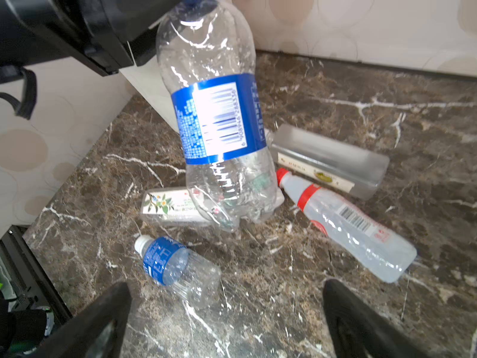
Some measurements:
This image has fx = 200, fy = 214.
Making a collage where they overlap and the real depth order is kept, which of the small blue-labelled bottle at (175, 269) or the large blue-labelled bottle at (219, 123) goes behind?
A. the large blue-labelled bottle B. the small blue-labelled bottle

B

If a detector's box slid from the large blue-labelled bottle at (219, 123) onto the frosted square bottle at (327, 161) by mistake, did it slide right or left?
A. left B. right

B

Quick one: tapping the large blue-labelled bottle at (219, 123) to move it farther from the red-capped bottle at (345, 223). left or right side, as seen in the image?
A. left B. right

B

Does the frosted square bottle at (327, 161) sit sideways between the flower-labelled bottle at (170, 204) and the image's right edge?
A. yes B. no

A

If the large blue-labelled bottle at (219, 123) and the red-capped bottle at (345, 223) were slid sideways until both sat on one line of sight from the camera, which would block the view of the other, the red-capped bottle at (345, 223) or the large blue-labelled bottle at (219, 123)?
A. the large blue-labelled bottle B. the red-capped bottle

A

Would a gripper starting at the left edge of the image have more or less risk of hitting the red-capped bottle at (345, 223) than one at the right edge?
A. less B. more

A

